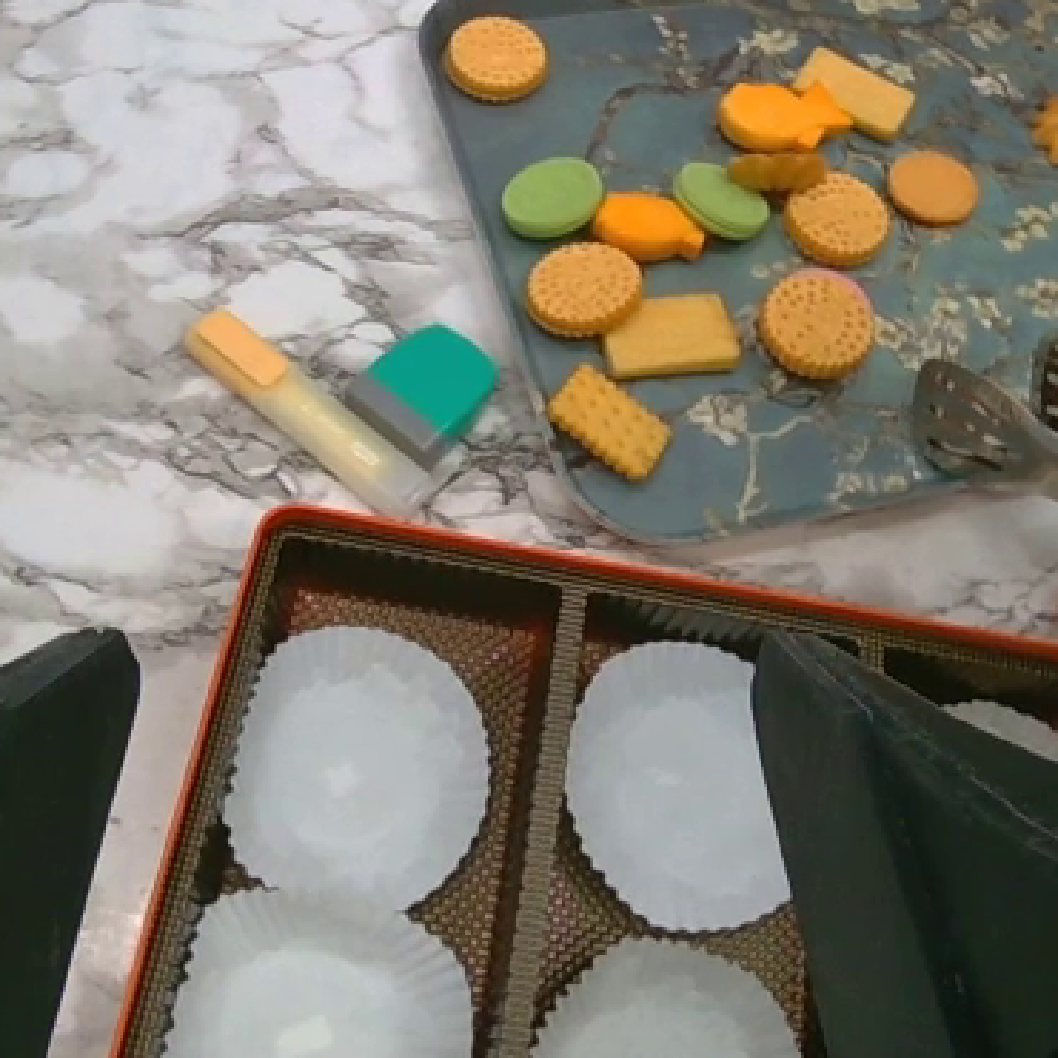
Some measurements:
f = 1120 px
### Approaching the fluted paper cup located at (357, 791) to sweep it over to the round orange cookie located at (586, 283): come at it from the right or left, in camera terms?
Left

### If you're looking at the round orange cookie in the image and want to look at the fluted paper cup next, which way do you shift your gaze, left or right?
Left

